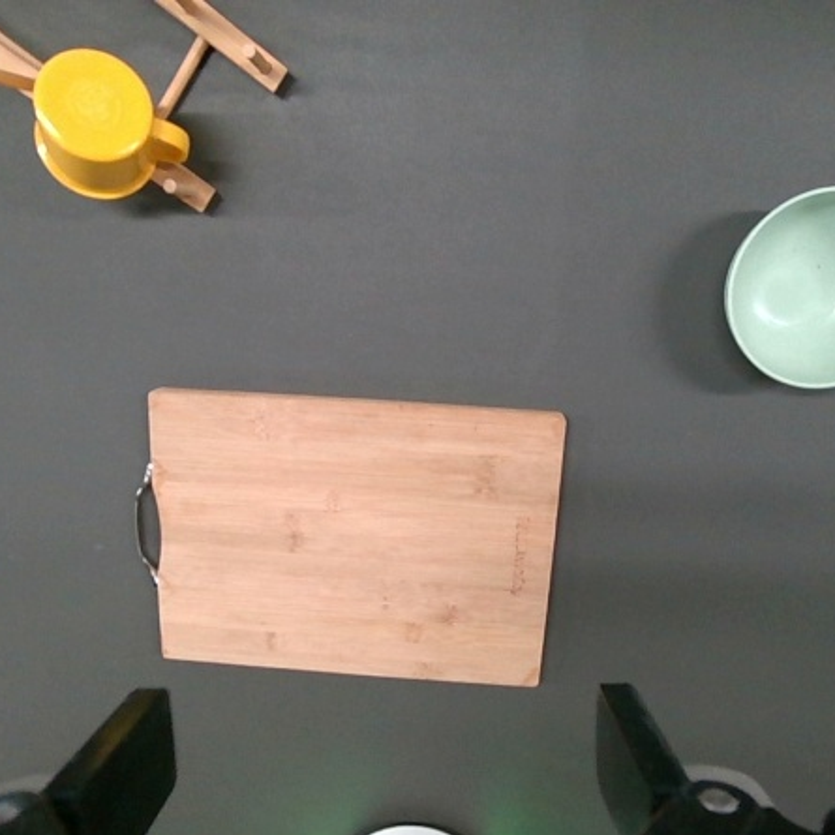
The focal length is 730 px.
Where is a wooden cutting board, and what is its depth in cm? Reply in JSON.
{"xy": [346, 535], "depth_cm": 59.7}
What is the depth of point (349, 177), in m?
0.54
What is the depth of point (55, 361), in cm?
58.5
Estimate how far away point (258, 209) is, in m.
0.55
